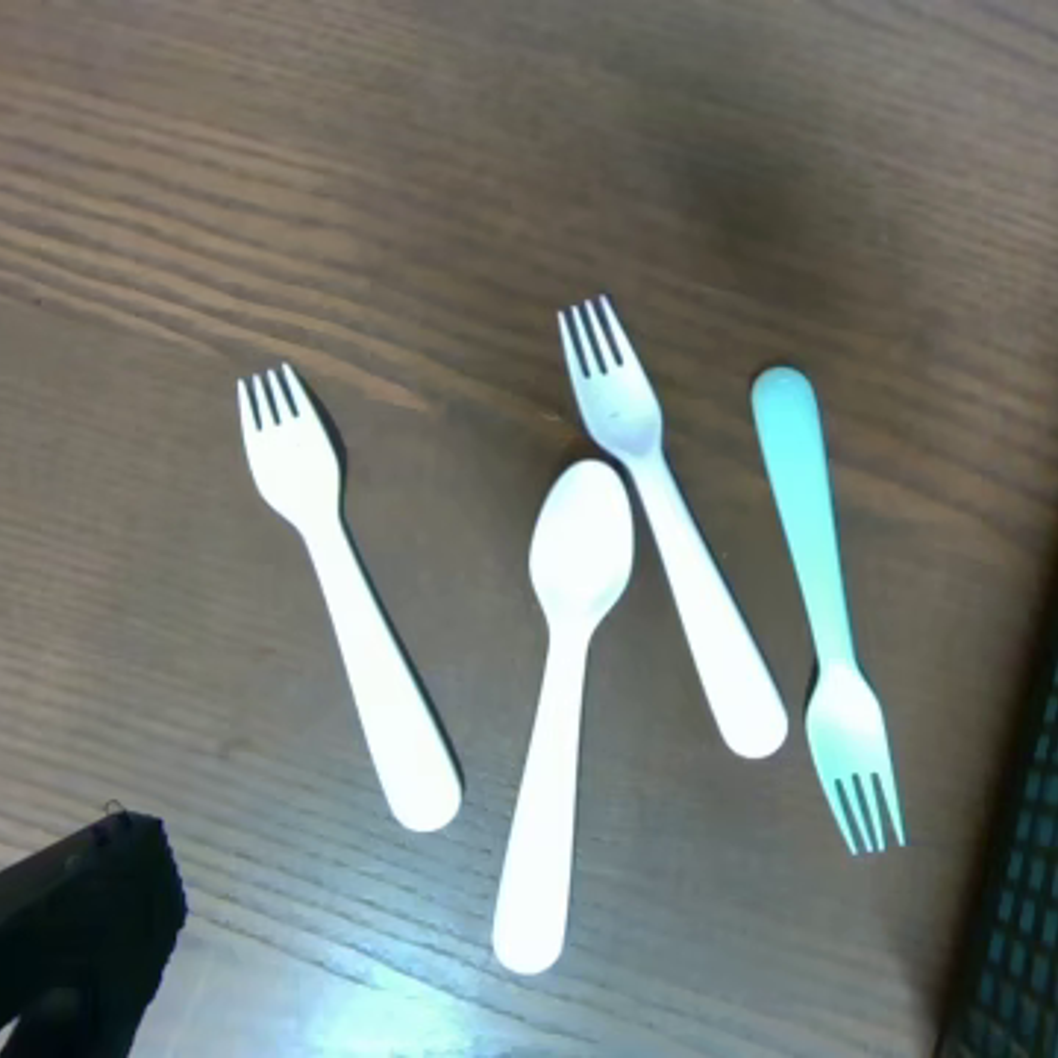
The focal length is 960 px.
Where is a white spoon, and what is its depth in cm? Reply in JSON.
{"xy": [583, 530], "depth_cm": 31.1}
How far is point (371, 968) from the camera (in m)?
0.292
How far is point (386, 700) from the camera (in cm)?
30.5
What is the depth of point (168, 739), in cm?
29.9
